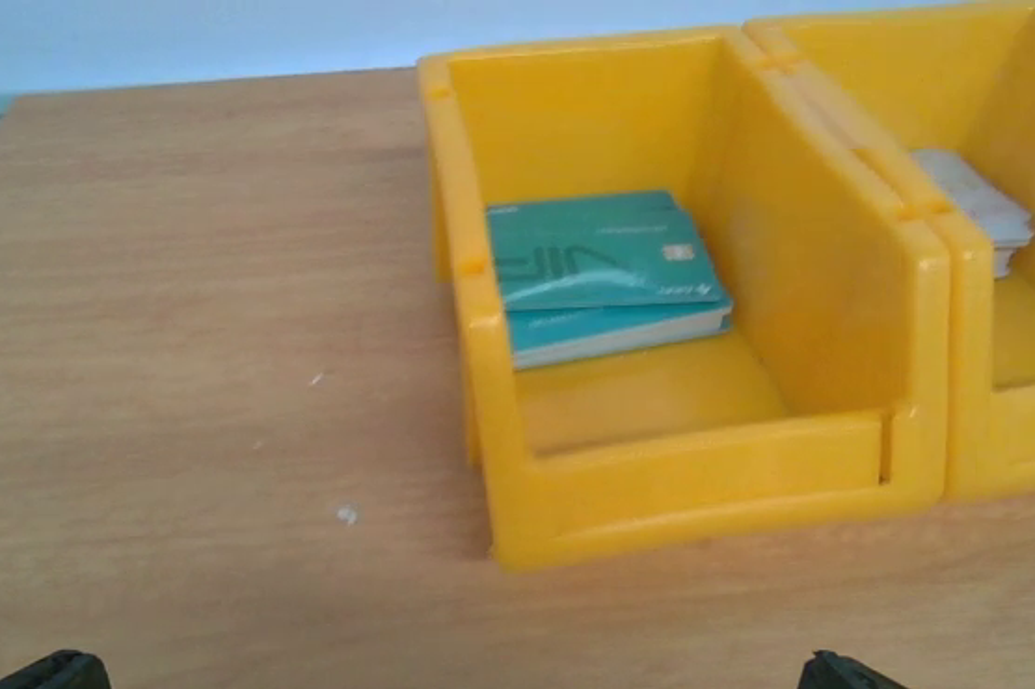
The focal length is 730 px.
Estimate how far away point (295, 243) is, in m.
0.320
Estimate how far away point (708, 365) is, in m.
0.259
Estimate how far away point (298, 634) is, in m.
0.205
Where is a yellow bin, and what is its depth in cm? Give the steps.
Position in the image: (840, 429)
Opposite edges: (457, 315), (939, 243)
Size in pixels = √((939 - 457)² + (315 - 243)²) = 487 px
Physical size ≈ 12.0 cm
Distance = focal length · physical size / size in pixels = 730 · 12.0 / 487 = 18.0 cm
